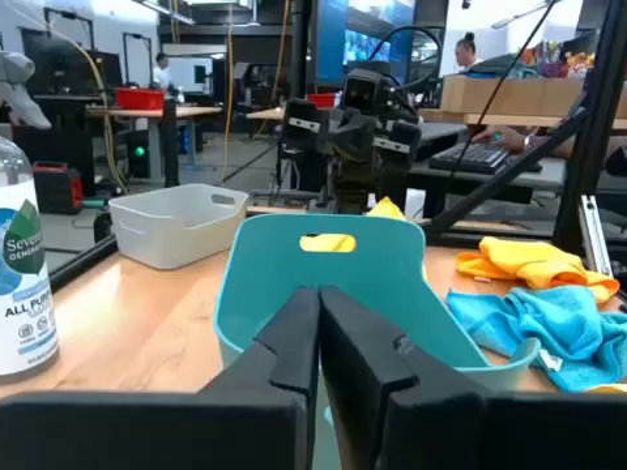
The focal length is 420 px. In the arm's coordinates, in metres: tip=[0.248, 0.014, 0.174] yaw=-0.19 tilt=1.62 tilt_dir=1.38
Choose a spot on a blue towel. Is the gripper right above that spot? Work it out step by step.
Blue towel: pixel (593, 351)
Spot straight below the gripper: below the image
Gap right in the image ≈ 0.285 m
Gap up in the image ≈ 0.243 m
Image right, in the arm's axes = (cos(yaw), sin(yaw)) = (cos(-0.19), sin(-0.19)) = (0.982, -0.189)
Image up, in the arm's axes = (-sin(yaw), cos(yaw)) = (0.189, 0.982)
Move = gap right × image right + gap up × image up = 0.285 × (0.982, -0.189) + 0.243 × (0.189, 0.982) = (0.326, 0.185) m
New position = tip + move = (0.248, 0.014) + (0.326, 0.185) = (0.574, 0.199) m
Length of the move = √(0.326² + 0.185²) = 0.375 m
Lined up (within 0.02 m)? 0.375 ≥ 0.02, so no
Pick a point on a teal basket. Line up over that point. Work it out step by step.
Teal basket: pixel (375, 272)
Spot straight below the gripper: below the image
Gap right in the image ≈ 0.098 m
Gap up in the image ≈ 0.342 m
Image right, in the arm's axes = (cos(yaw), sin(yaw)) = (cos(-0.19), sin(-0.19)) = (0.982, -0.189)
Image up, in the arm's axes = (-sin(yaw), cos(yaw)) = (0.189, 0.982)
Move = gap right × image right + gap up × image up = 0.098 × (0.982, -0.189) + 0.342 × (0.189, 0.982) = (0.161, 0.317) m
New position = tip + move = (0.248, 0.014) + (0.161, 0.317) = (0.409, 0.331) m
Length of the move = √(0.161² + 0.317²) = 0.356 m
Lined up already (within 0.02 m)? 0.356 ≥ 0.02, so no
